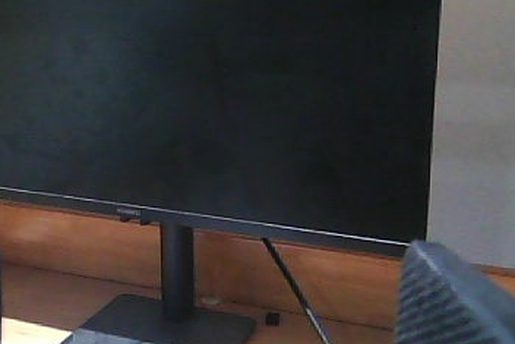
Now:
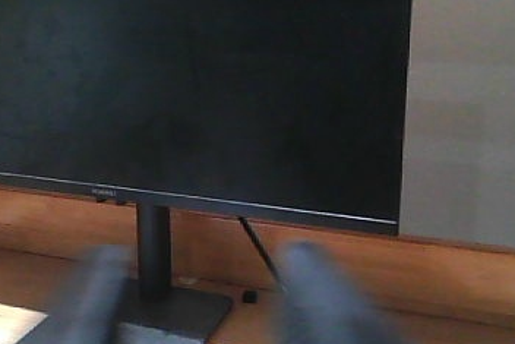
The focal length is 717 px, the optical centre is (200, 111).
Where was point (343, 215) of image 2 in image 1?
[369, 239]
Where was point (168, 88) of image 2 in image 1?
[194, 109]
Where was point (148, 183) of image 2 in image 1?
[172, 203]
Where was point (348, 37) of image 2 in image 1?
[375, 59]
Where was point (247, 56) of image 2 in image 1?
[273, 77]
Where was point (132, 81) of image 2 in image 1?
[158, 101]
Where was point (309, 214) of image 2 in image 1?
[334, 236]
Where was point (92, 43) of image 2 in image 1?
[119, 63]
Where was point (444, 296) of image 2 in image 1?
hidden
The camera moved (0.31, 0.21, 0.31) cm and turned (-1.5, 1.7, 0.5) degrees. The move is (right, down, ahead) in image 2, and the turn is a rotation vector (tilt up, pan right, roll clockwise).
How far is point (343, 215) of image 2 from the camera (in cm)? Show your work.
In image 1: (369, 239)
Lens distortion: small
Corrected for the turn = (369, 239) rotated by (1.5, -1.7, -0.5) degrees = (347, 218)
Disparity in x = 347 − 343 = 4 px, too small to triangulate
Estimated depth ≈ 59.3 cm
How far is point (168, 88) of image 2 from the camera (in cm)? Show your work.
In image 1: (194, 109)
Lens distortion: small
Corrected for the turn = (194, 109) rotated by (1.5, -1.7, -0.5) degrees = (173, 90)
Disparity in x = 173 − 168 = 5 px, too small to triangulate
Estimated depth ≈ 63.6 cm
